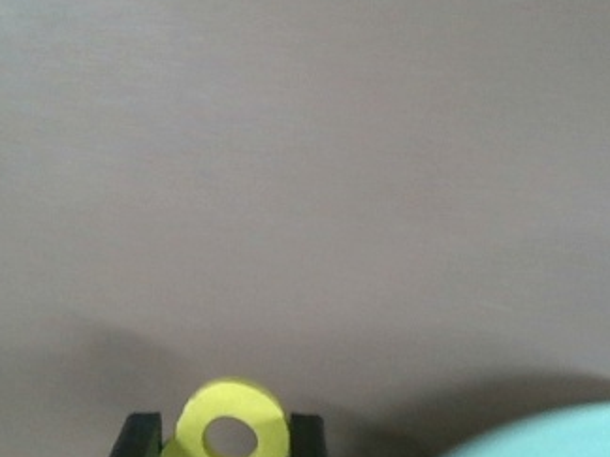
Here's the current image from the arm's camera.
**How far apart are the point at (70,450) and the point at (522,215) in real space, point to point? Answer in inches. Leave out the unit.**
5.8

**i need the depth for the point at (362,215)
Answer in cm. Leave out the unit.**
21.1

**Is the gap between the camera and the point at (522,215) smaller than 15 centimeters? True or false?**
False.

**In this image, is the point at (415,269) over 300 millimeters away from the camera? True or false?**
False.

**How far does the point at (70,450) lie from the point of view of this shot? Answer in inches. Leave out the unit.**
8.2

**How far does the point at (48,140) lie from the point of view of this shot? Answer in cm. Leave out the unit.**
20.5

